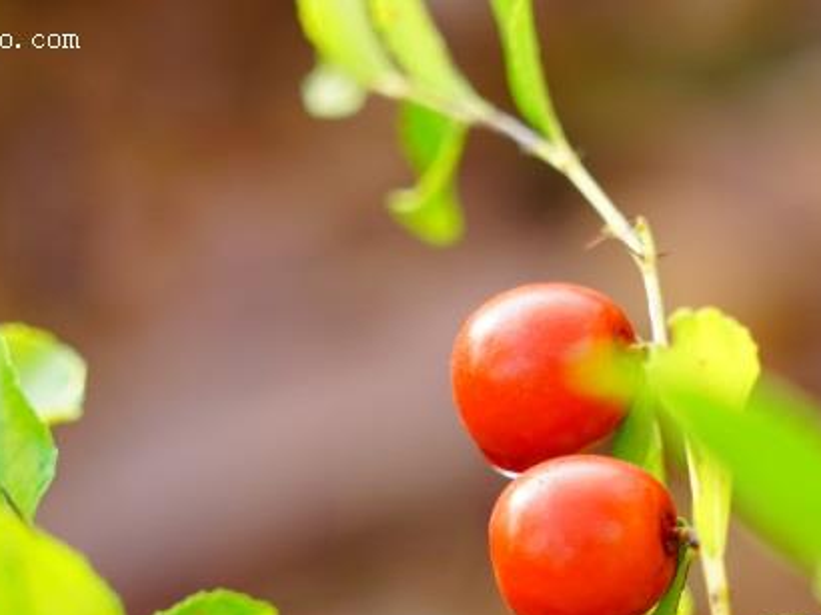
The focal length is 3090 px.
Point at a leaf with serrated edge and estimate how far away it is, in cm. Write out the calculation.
Location: (723, 379)
Edges: (709, 307), (713, 555)
Apparent span = √((713 - 709)² + (555 - 307)²) = 248 px
Real span ≈ 2.5 cm
Depth = focal length × real span / apparent span = 3090 × 2.5 / 248 = 31.1 cm
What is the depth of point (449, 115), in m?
0.392
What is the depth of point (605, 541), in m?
0.316
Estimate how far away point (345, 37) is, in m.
0.391
